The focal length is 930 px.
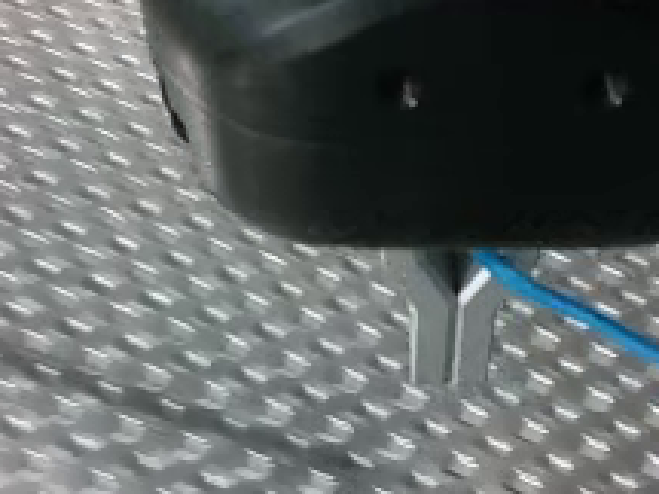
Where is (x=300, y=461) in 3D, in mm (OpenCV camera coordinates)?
(-9, 66, 280)

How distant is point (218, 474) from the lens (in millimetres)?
275

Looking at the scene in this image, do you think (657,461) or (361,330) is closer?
(657,461)

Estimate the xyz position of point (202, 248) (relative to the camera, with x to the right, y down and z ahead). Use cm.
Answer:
(-4.6, 0.1, 33.8)

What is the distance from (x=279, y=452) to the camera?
282mm

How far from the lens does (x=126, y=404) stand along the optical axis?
0.952 ft

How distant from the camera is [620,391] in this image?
311 mm

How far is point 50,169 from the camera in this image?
0.360 meters

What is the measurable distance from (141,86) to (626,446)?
24.4 centimetres

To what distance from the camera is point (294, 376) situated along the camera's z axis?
302 mm

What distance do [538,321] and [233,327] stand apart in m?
0.108

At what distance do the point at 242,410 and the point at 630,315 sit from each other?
146mm

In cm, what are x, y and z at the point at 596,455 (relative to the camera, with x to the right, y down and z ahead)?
(8.6, 6.7, 29.3)

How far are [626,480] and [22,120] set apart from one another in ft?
0.867

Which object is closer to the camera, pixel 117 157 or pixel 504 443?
pixel 504 443

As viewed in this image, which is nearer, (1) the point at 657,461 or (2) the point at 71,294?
(1) the point at 657,461

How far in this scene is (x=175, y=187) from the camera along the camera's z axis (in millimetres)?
360

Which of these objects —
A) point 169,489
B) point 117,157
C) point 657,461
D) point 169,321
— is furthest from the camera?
point 117,157

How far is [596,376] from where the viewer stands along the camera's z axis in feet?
1.022

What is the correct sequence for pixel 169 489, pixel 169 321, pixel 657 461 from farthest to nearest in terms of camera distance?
1. pixel 169 321
2. pixel 657 461
3. pixel 169 489

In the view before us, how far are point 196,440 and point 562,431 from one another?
117mm

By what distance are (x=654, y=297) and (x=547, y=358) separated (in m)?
0.056

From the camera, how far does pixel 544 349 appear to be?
32.0 centimetres
